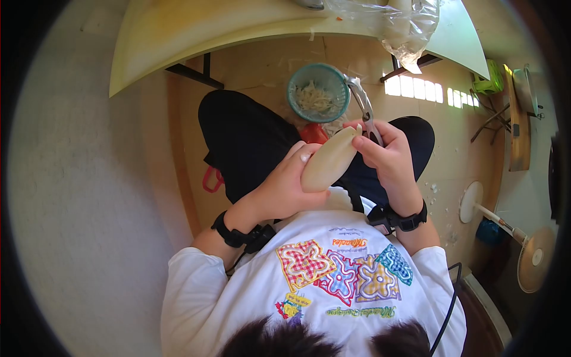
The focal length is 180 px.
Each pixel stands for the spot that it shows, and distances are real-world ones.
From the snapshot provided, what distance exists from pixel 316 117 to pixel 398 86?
644 mm

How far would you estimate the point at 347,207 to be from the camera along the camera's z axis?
33.5 centimetres

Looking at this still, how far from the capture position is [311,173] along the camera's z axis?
24.6 cm

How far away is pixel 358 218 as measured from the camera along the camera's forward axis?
11.96 inches

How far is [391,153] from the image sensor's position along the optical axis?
19.6 centimetres

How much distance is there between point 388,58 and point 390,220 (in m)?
1.108

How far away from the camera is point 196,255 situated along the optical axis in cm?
25.2

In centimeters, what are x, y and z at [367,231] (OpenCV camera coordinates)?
(13.5, 8.6, 26.7)

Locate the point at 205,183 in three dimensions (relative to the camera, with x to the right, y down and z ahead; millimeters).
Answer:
(-507, 29, 1088)

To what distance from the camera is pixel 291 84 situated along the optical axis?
0.677 metres

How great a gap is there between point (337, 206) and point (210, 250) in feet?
0.810

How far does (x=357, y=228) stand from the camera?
0.276 m

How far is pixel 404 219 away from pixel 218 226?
30.8cm

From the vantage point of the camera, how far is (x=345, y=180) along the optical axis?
412mm

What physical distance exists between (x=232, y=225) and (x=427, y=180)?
1325mm

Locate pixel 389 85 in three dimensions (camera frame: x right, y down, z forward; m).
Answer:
(0.624, -0.552, 0.847)

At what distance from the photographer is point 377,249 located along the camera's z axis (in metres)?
0.227

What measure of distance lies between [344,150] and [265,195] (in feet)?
0.406
